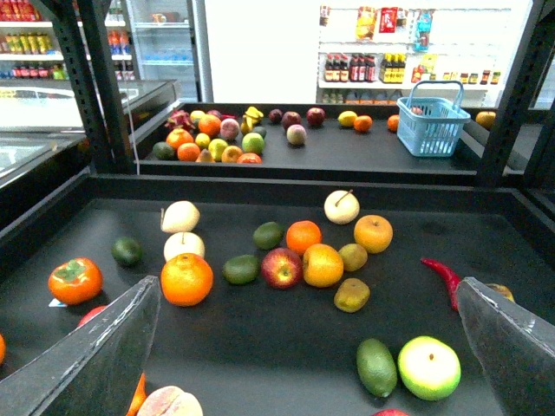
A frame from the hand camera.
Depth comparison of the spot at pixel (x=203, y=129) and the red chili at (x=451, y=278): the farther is the spot at pixel (x=203, y=129).
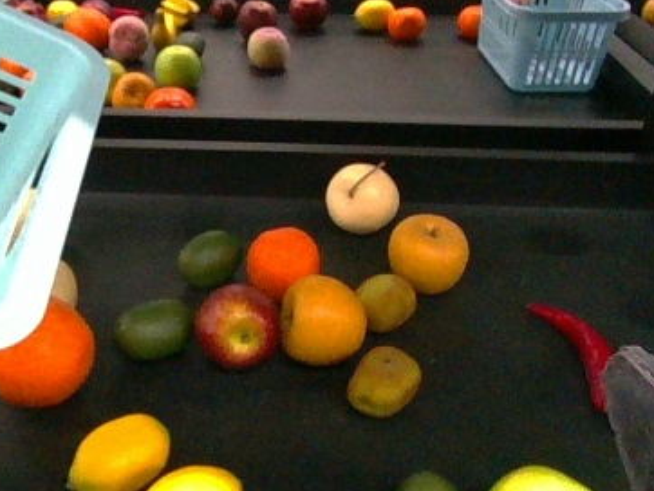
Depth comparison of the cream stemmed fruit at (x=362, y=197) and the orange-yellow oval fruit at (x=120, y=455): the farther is the cream stemmed fruit.
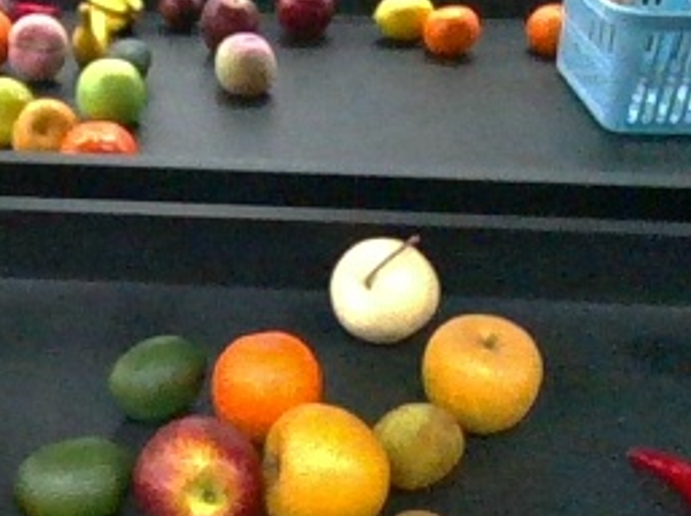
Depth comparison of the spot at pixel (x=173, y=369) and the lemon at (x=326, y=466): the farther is the spot at pixel (x=173, y=369).
